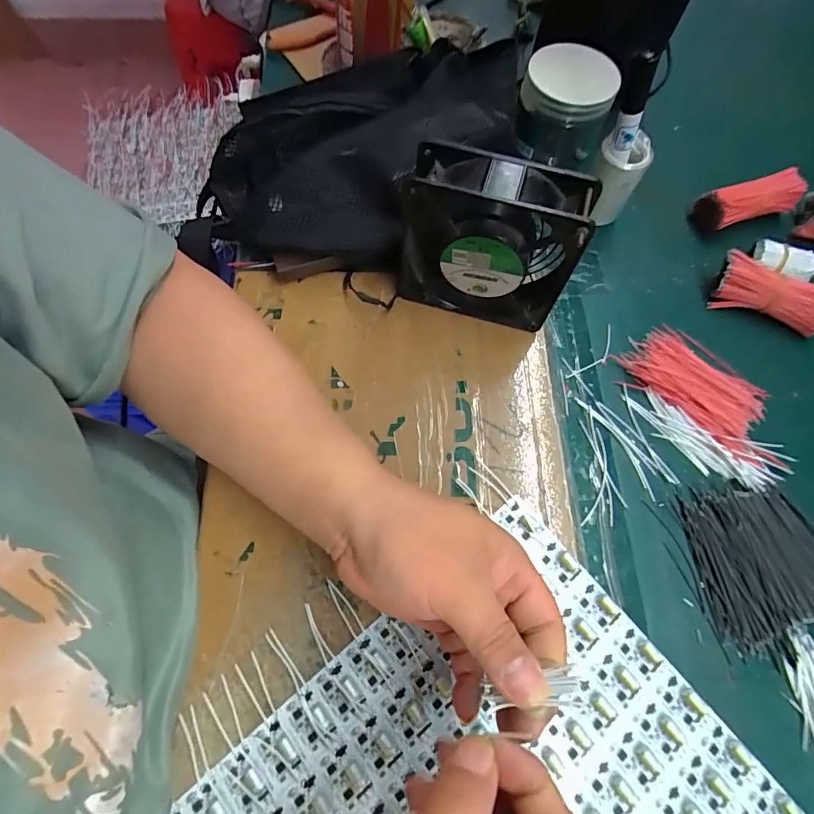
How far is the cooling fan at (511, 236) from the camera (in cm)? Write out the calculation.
Endpoints: (401, 192), (590, 239)
True size ≈ 14.3 cm
Size in pixels = √((590 − 401)² + (239 − 192)²) = 195 px
Focal length ≈ 440 px
Distance from the camera = focal length × true size / size in pixels = 440 × 14.3 / 195 = 32.3 cm
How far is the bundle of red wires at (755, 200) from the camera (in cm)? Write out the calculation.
Endpoints: (689, 220), (807, 185)
True size ≈ 11.4 cm
Size in pixels = √((807 − 689)² + (220 − 185)²) = 123 px
Distance from the camera = focal length × true size / size in pixels = 440 × 11.4 / 123 = 40.8 cm
